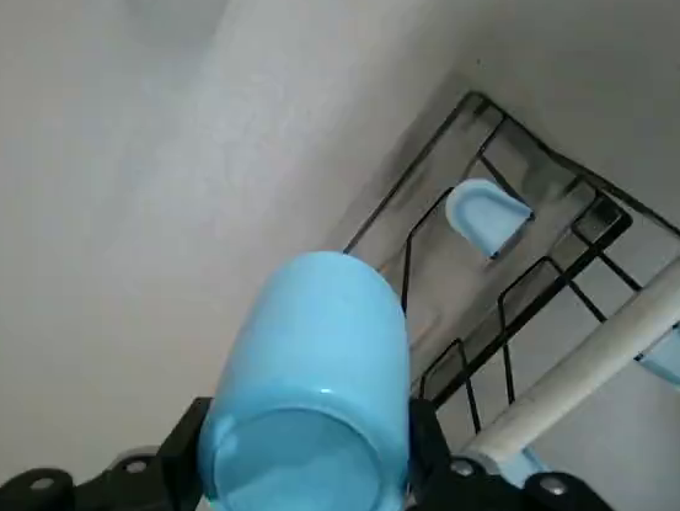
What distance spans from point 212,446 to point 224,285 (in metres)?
0.238

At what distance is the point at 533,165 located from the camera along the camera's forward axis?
0.986ft

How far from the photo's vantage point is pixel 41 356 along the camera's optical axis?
383 mm

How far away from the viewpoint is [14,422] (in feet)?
1.346

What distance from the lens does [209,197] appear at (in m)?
0.325

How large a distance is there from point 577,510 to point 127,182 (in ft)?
1.047

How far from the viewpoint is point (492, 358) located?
1.144 ft

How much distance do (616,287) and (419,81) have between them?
193 mm

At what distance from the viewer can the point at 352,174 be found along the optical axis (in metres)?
0.311

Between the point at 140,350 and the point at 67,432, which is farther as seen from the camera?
the point at 67,432

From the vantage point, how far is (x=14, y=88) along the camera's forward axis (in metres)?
0.309

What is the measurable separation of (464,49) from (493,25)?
0.067 ft

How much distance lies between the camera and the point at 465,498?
0.303 ft

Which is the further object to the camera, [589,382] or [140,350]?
[140,350]

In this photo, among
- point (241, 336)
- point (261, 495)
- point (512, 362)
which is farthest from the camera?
point (512, 362)

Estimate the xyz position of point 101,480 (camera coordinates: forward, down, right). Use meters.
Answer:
(0.101, 0.048, -0.051)

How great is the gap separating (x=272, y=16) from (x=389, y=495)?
0.265 meters

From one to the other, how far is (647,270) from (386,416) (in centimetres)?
28.2

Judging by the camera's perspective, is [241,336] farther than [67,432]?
No

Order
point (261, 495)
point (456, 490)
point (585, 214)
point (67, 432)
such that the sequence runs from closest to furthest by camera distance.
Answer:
point (456, 490)
point (261, 495)
point (585, 214)
point (67, 432)

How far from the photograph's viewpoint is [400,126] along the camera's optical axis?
0.979 ft

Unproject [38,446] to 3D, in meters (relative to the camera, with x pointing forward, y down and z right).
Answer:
(0.418, 0.169, -0.268)

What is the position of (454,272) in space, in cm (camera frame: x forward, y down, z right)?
(32.9, 1.2, 7.9)
